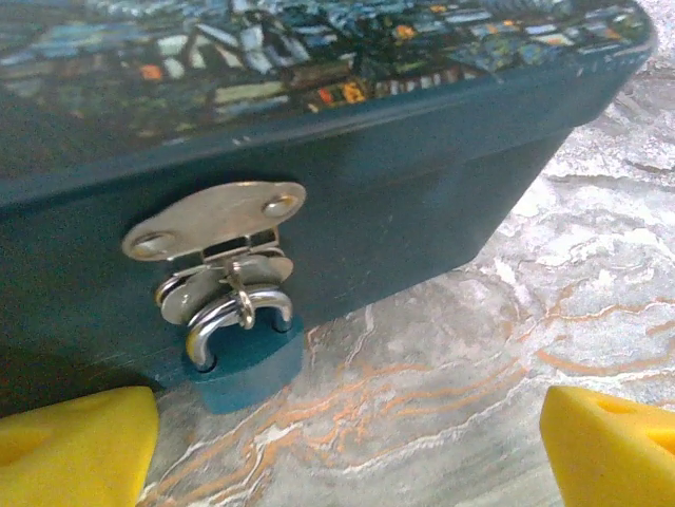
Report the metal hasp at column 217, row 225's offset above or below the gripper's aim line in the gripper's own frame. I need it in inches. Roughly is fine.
It's 2 inches up.
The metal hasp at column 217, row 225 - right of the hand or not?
No.
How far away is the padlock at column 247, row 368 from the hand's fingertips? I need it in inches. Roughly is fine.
1 inch in a straight line.
